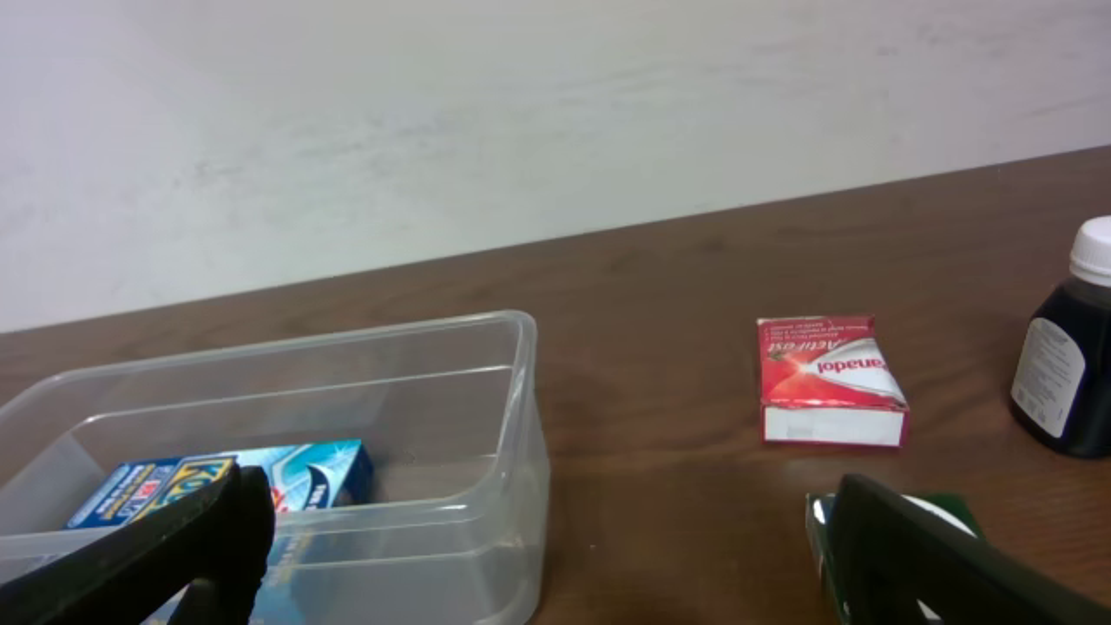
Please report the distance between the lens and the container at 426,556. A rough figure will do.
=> 21cm
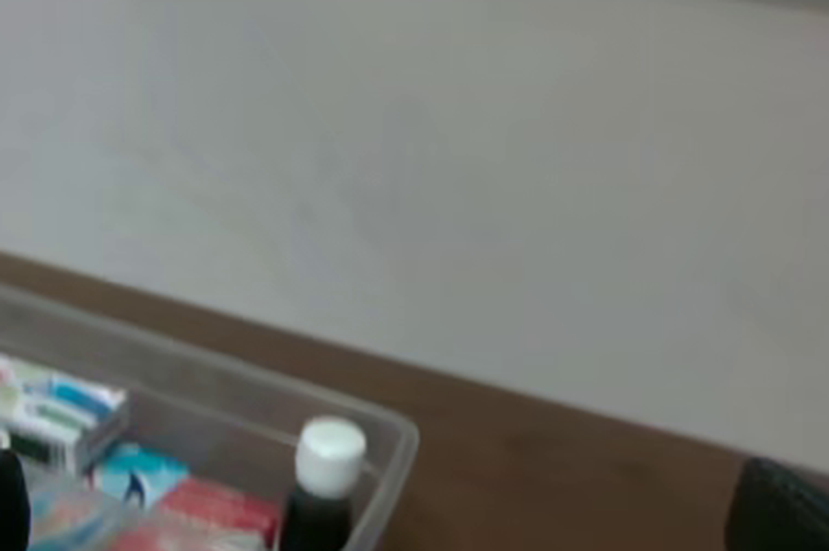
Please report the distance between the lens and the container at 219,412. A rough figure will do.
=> 40cm
